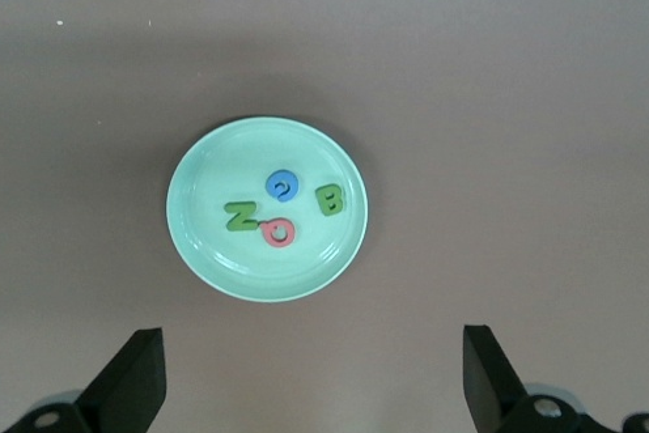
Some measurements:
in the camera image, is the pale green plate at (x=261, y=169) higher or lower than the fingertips higher
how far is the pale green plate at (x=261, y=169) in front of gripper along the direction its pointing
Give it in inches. 13.8
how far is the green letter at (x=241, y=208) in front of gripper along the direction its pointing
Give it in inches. 13.9
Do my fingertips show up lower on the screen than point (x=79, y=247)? yes
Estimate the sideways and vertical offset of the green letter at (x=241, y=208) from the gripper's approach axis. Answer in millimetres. 94 to the left and 40 down
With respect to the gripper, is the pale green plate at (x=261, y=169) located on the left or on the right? left
